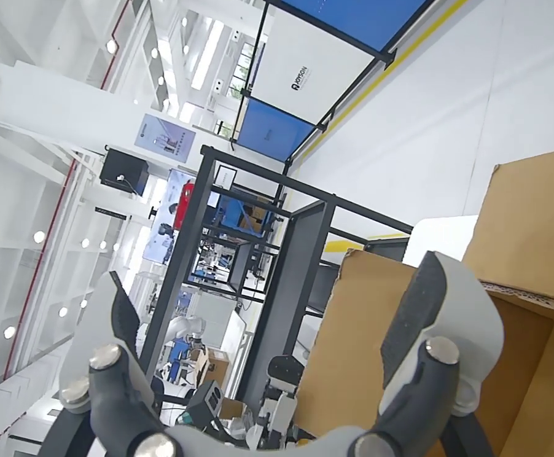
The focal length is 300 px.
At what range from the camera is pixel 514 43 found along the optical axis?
1.26 metres

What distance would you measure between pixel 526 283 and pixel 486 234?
0.06m

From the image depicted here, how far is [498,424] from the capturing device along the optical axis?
0.31 meters

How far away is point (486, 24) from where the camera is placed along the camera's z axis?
1479mm

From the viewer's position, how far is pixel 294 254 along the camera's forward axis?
0.91 metres

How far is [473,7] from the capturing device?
5.371 ft

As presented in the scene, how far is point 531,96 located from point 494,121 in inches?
6.52

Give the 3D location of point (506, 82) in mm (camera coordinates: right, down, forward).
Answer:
(1019, -653, 1248)

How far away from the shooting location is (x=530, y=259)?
0.747ft

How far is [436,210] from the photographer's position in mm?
1400

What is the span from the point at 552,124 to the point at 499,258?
1.15 meters

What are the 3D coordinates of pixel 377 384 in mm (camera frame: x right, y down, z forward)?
(119, 187, 347)

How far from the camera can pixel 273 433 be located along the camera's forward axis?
1.268 feet

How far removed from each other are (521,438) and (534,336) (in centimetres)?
11.9

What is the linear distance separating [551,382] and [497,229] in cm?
20.2

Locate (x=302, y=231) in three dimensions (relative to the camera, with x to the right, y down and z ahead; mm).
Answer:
(76, 10, 907)

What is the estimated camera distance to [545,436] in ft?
0.95
